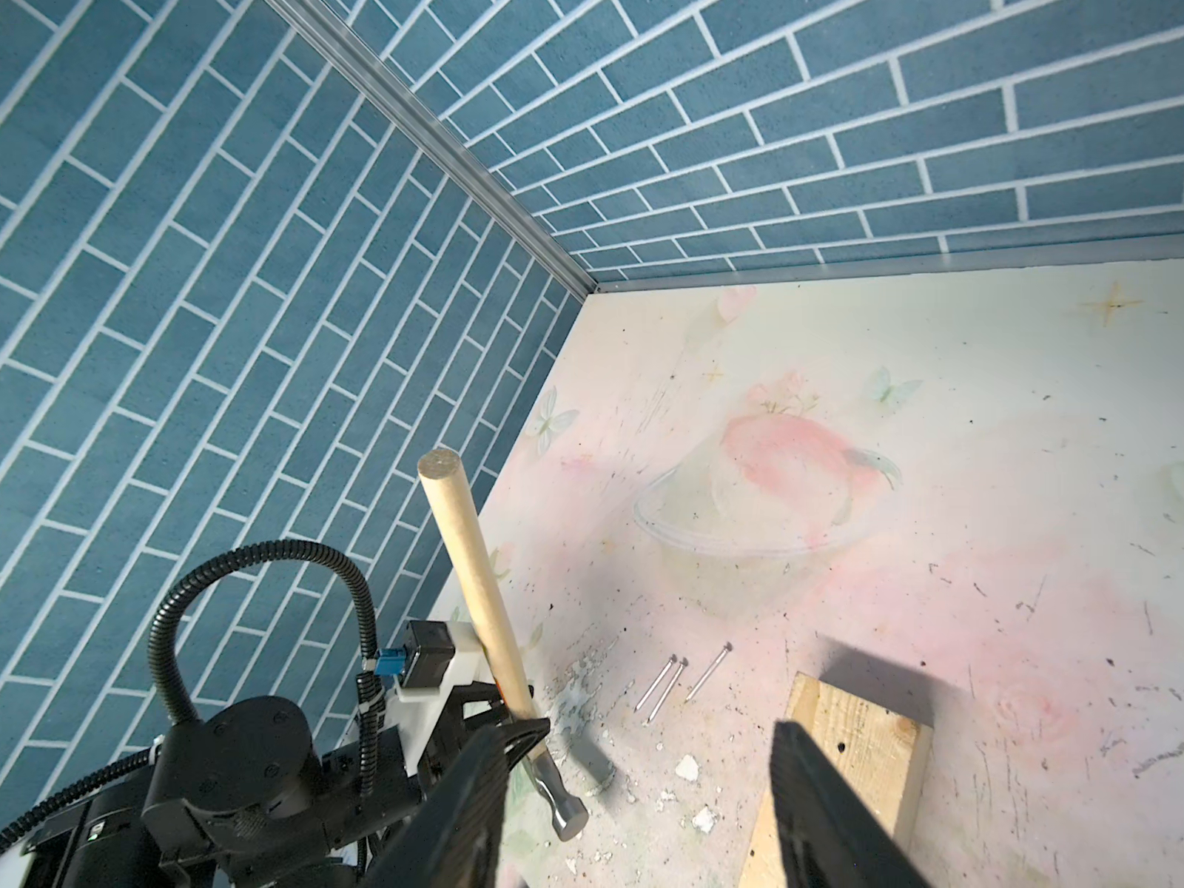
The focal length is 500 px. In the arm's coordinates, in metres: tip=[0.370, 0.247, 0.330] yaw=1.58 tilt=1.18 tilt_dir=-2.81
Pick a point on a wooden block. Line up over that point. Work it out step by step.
Wooden block: at (854, 739)
Spot straight below the gripper: (952, 809)
Offset right in the image ~ -0.038 m
Offset up in the image ~ 0.034 m
Image right, in the arm's axes = (cos(yaw), sin(yaw)) = (cos(1.58), sin(1.58)) = (-0.009, 1.000)
Image up, in the arm's axes = (-sin(yaw), cos(yaw)) = (-1.000, -0.009)
Move = offset right * image right + offset up * image up = -0.038 * (-0.009, 1.000) + 0.034 * (-1.000, -0.009) = (-0.034, -0.038) m
Target = tip + move = (0.370, 0.247) + (-0.034, -0.038) = (0.336, 0.209) m
Distance to move = sqrt((-0.034)**2 + (-0.038)**2) = 0.051 m
Lined up already (within 0.02 m)? 0.051 >= 0.02, so no
